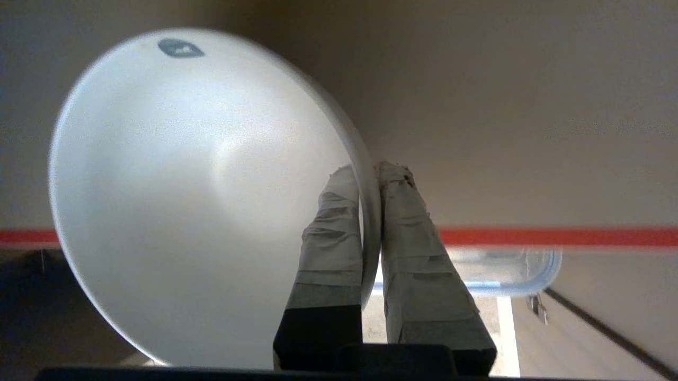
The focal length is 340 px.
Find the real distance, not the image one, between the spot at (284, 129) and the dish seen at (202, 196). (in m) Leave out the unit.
0.051

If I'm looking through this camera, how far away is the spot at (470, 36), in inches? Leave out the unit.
6.5

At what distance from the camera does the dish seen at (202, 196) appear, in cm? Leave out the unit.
15.9

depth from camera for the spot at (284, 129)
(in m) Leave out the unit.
0.151

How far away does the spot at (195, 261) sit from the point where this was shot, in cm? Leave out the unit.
15.3

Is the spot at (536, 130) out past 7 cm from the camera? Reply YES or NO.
YES

